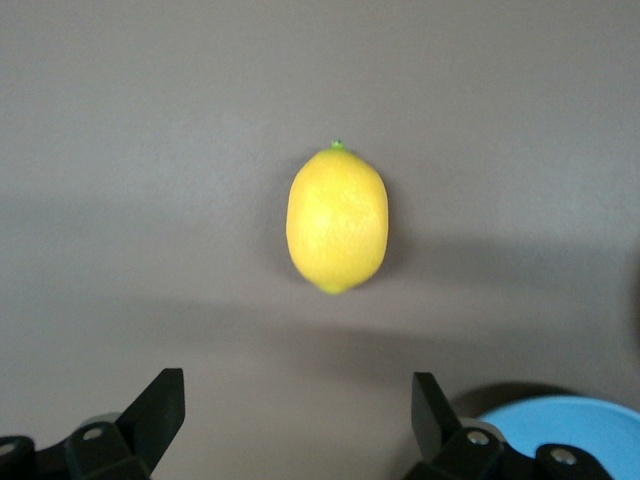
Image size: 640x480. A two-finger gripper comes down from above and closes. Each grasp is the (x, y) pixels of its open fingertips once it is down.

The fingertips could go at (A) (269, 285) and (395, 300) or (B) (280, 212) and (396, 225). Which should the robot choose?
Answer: B

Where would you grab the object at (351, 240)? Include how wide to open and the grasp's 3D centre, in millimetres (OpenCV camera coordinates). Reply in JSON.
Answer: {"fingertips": [[272, 216], [402, 225]], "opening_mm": 83, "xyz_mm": [9, -15, 248]}

